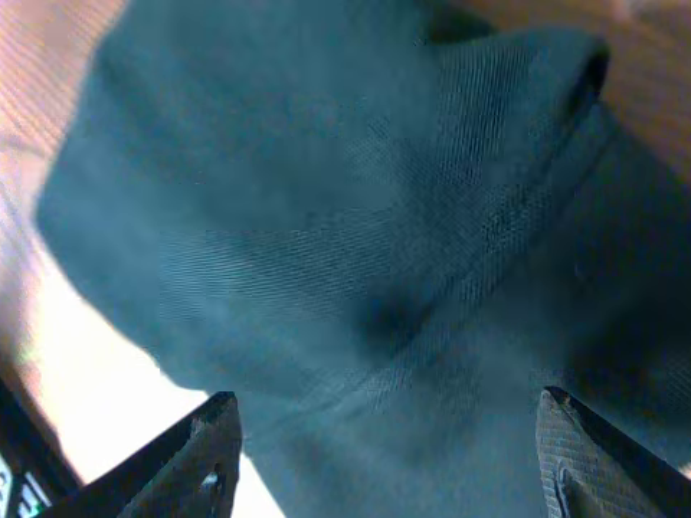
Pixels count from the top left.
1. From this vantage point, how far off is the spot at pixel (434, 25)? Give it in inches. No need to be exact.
Estimated at 5 in.
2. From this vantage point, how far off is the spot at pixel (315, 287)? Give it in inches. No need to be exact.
Estimated at 5 in.
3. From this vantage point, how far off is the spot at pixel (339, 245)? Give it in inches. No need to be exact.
Estimated at 5 in.
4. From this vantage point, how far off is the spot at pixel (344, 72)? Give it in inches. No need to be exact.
Estimated at 5 in.
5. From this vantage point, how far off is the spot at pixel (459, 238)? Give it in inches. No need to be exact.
Estimated at 5 in.
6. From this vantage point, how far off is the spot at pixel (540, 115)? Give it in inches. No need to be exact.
Estimated at 4 in.
